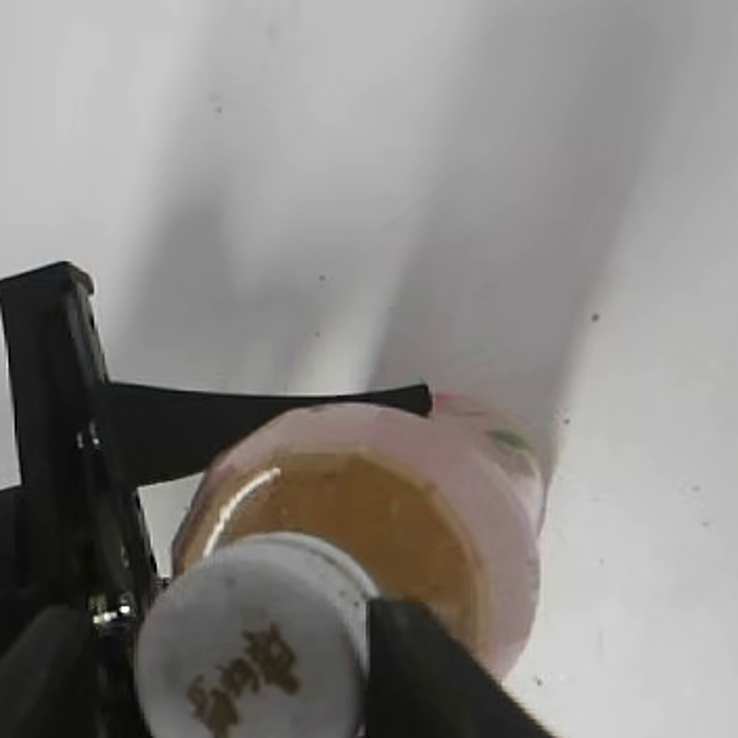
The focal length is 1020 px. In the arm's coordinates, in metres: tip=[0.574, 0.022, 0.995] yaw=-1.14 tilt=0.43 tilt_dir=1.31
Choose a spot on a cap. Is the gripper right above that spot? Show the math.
Cap: pixel (251, 663)
Going straight down, the gripper lands at: (231, 678)
Offset right in the image ≈ 0.003 m
Offset up in the image ≈ 0.003 m
Image right, in the arm's axes = (cos(yaw), sin(yaw)) = (cos(-1.14), sin(-1.14)) = (0.418, -0.909)
Image up, in the arm's axes = (-sin(yaw), cos(yaw)) = (0.909, 0.418)
Move = offset right × image right + offset up × image up = 0.003 × (0.418, -0.909) + 0.003 × (0.909, 0.418) = (0.004, -0.001) m
New position = tip + move = (0.574, 0.022) + (0.004, -0.001) = (0.578, 0.021) m
Length of the move = √(0.004² + (-0.001)²) = 0.004 m
Lined up (within 0.02 m)? 0.004 < 0.02, so yes
